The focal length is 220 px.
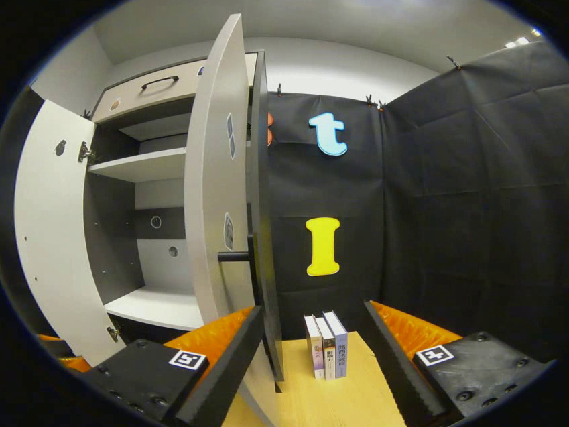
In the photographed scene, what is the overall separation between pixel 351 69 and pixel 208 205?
231.3 centimetres

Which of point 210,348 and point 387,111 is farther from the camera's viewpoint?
point 387,111

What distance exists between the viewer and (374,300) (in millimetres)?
972

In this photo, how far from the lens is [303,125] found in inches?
39.72

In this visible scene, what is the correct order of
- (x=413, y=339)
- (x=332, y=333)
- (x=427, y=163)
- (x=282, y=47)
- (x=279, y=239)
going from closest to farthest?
(x=413, y=339) < (x=332, y=333) < (x=427, y=163) < (x=279, y=239) < (x=282, y=47)

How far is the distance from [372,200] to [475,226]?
0.55 metres

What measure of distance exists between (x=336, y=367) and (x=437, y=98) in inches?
47.45

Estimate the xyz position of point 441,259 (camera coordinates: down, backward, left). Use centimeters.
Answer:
(20.5, -64.5, -59.7)

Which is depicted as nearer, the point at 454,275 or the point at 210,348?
the point at 210,348

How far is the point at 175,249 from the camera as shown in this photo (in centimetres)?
69.0

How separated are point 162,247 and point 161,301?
22.9cm

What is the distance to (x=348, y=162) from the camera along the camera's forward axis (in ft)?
3.30

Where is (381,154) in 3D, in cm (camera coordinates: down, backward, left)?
(-35.9, -102.2, -51.4)

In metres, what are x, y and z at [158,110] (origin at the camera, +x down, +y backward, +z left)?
(-0.308, -0.444, 0.350)

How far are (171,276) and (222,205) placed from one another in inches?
25.93

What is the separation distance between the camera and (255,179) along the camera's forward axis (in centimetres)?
37.6

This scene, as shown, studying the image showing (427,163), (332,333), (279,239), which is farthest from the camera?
(279,239)

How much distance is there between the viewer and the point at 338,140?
1.01m

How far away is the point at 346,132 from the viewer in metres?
1.02

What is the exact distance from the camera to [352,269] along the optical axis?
98.3 cm

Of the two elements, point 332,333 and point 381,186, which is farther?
point 381,186

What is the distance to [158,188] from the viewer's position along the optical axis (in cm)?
69.1

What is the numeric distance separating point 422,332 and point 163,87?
671mm
